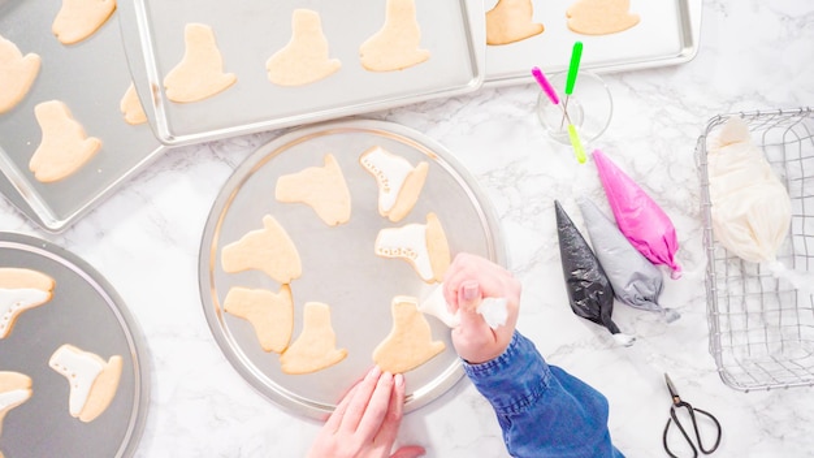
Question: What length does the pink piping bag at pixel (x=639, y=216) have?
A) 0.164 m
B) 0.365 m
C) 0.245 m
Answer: A

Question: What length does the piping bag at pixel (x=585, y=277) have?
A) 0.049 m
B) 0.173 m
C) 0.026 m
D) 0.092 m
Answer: B

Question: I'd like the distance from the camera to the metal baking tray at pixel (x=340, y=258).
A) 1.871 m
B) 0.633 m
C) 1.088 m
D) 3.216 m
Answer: C

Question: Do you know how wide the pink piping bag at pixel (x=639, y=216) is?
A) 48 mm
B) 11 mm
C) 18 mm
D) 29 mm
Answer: A

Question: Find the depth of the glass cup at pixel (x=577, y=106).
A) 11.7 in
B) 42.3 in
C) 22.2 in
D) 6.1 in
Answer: B

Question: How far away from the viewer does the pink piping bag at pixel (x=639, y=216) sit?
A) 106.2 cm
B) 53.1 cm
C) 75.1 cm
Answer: A

